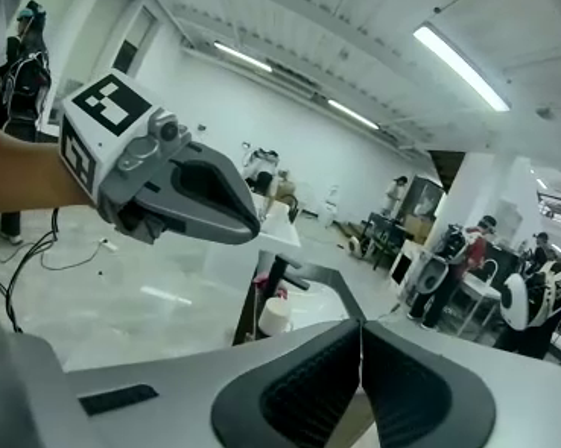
Quick check: how far is the point at (402, 17) from the cup seen at (275, 315)?
2.53 metres
Is the cup seen at (275, 315) more than 0.86 metres from where the picture was taken?
nope
What is the direct line distance between the point at (551, 284) and the point at (327, 255)?
3.16 metres
Find out if the point at (219, 17) is farther than 2 metres from the camera
yep
Camera distance of the point at (402, 17)?
1.44 metres
How far off is the point at (219, 17) from the point at (529, 149)?
5.43 metres
